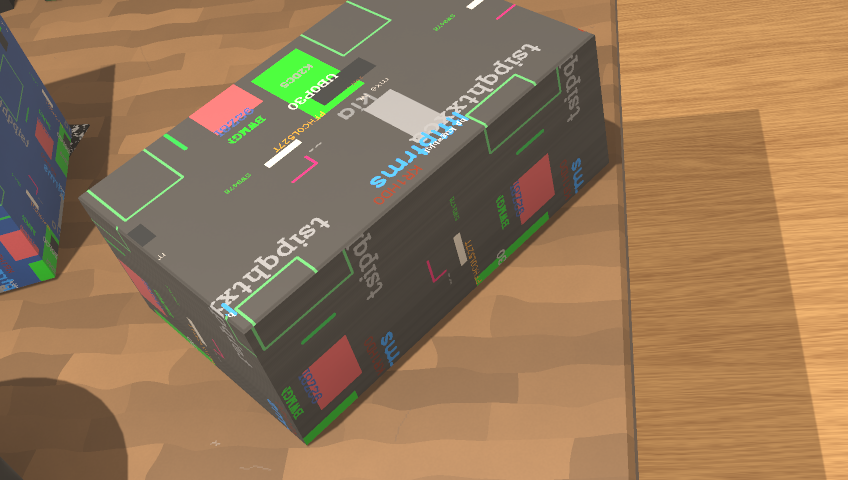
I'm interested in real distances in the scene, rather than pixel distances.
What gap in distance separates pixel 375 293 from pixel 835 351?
3.147ft

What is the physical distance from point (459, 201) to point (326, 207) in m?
0.04

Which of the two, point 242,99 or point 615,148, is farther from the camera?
point 615,148

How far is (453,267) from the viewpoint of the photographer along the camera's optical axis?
33.5 cm

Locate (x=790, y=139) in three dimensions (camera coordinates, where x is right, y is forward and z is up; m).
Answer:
(0.497, 1.370, 0.136)

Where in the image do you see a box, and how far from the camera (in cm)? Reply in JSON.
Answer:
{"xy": [355, 191], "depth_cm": 30.7}

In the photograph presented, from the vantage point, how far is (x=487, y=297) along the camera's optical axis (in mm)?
346

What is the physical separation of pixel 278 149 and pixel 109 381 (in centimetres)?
10.6

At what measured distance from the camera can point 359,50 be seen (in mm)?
356

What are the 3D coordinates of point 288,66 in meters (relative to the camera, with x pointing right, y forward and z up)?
(-0.048, 0.358, 0.062)

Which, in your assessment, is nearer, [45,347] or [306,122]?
[306,122]

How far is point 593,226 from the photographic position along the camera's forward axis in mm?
358

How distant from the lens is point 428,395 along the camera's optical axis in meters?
0.32

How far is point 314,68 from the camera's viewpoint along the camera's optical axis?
35.4cm

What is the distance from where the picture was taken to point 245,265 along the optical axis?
0.968 feet

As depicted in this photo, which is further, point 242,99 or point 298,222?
point 242,99

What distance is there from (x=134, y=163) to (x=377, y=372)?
0.353 ft

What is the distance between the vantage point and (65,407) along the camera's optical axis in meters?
0.35
